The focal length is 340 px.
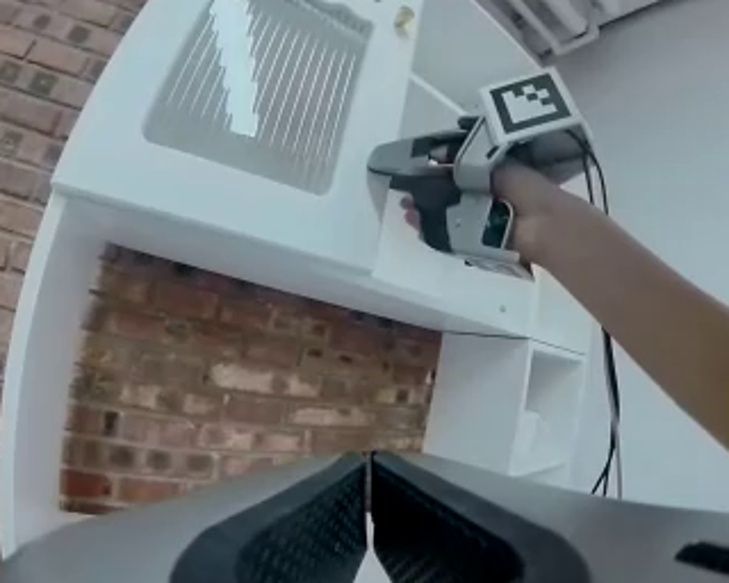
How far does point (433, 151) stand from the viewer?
0.286 metres

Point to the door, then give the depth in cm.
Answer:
(256, 74), 32.0 cm

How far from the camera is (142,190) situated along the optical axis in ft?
0.856

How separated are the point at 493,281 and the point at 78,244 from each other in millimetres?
696

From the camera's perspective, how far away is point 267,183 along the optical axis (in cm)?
32.5

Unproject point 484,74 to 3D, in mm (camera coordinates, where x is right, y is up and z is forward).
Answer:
(301, 550, 755)

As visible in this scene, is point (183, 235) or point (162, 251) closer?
point (183, 235)

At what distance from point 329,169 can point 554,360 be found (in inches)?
29.12

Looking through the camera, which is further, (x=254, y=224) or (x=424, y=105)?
(x=424, y=105)

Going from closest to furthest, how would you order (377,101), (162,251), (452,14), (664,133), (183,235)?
(183,235)
(377,101)
(162,251)
(452,14)
(664,133)

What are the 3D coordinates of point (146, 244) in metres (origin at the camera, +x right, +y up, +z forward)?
(-0.311, 0.066, 0.443)

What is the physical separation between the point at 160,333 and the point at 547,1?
5.299 feet

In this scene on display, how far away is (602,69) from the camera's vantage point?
1181 millimetres

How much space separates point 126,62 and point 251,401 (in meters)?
0.573

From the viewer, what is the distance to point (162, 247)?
1.423 ft

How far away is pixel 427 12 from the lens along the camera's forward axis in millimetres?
611

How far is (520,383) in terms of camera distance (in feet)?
1.960

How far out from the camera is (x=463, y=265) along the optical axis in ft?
2.494
